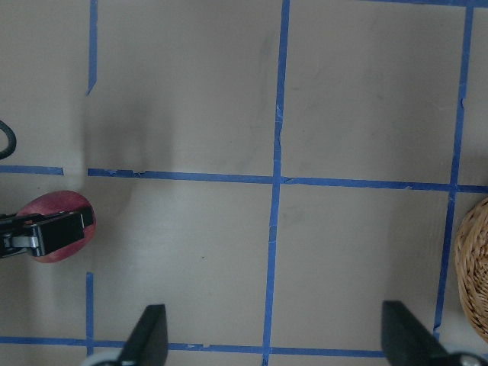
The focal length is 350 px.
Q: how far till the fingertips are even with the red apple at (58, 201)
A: Approx. 25.2 centimetres
